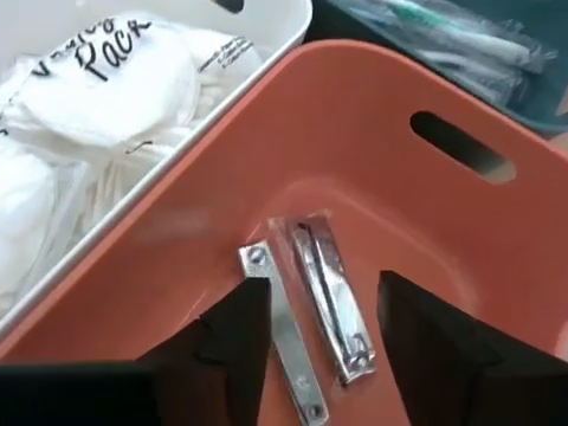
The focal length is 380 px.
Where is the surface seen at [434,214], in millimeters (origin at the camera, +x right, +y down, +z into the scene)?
(74, 1, 186)

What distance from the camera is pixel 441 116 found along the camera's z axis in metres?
0.148

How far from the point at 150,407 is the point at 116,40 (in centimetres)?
15.2

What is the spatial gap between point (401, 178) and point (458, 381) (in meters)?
0.130

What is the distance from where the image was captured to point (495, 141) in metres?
0.143

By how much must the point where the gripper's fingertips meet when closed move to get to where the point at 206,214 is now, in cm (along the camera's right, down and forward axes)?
(-4.2, -2.0, 4.2)

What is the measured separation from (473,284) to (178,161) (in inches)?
6.23

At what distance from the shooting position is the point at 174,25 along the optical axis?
157mm

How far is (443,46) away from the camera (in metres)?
0.220

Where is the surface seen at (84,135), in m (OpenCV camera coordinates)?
(-0.072, -0.028, 0.139)

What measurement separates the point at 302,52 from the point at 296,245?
3.39 inches

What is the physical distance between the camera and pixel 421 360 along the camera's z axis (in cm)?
7.7

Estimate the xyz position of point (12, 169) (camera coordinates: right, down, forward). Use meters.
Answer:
(-0.093, -0.015, 0.130)

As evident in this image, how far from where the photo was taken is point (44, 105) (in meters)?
0.143

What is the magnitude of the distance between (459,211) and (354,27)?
0.093 m

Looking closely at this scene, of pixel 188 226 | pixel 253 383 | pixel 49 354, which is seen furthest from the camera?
pixel 188 226

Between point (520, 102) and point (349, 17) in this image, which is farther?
point (520, 102)

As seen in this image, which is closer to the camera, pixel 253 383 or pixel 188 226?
pixel 253 383

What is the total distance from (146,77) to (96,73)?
1.9 cm

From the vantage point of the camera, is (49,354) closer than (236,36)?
Yes

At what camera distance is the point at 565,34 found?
0.672 feet

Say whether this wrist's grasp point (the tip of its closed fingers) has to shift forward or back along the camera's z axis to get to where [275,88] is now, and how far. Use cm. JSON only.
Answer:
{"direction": "forward", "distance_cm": 3.1}

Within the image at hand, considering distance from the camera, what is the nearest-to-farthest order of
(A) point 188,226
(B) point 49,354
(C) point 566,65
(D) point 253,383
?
(D) point 253,383
(B) point 49,354
(A) point 188,226
(C) point 566,65

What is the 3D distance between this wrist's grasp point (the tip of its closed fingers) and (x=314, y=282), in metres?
0.068

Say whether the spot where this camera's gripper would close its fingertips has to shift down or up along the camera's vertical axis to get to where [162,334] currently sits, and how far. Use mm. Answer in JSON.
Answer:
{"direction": "down", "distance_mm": 32}

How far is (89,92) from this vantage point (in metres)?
0.145

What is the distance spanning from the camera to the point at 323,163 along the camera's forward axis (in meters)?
0.190
